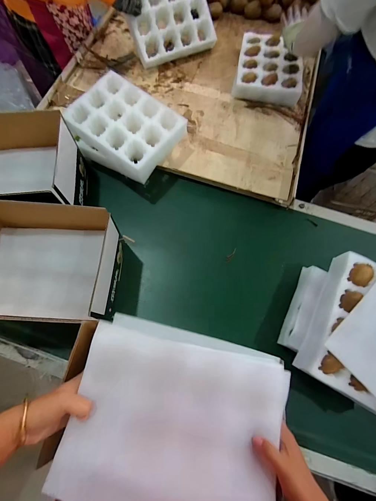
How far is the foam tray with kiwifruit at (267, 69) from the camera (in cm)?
85.1
